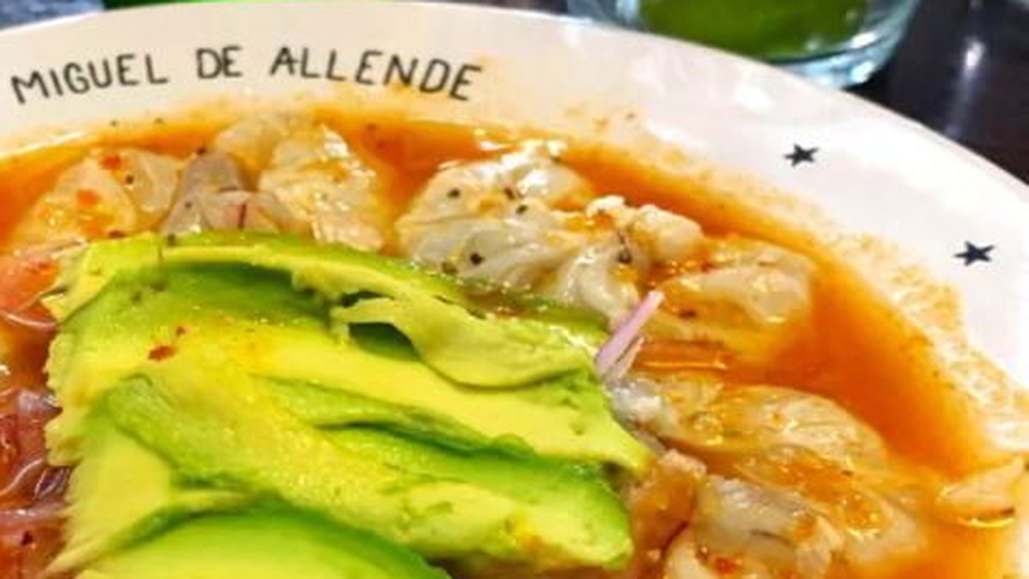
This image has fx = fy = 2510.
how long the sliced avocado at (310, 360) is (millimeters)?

About 87 mm.

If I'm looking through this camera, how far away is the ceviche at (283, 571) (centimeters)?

About 33.7 cm.

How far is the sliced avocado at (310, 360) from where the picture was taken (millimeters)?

About 363 mm.

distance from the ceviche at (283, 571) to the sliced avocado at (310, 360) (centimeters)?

About 4.0 cm.

